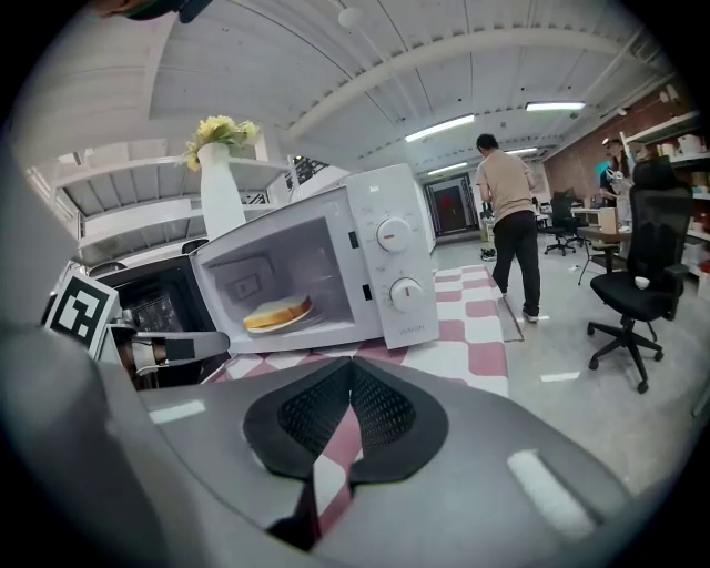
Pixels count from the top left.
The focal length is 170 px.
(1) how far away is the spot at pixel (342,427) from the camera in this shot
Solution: 14.1 cm
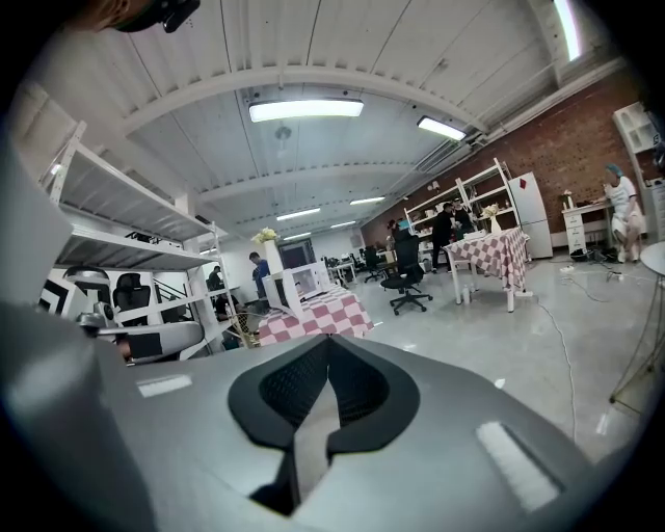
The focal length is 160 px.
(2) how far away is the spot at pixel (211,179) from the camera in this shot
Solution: 214.9 cm
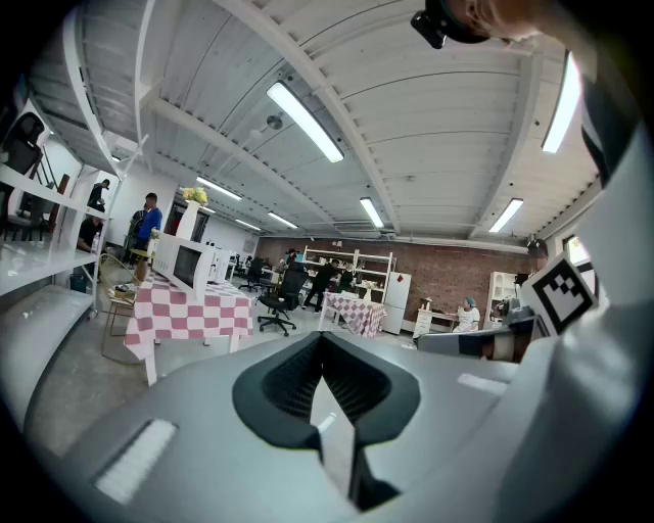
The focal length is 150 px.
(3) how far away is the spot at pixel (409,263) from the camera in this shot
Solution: 398.6 cm
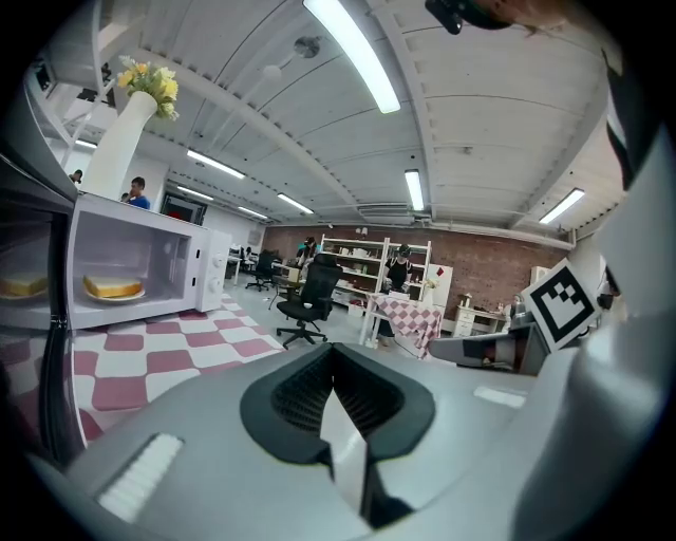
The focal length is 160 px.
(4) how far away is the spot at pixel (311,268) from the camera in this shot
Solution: 211.0 cm
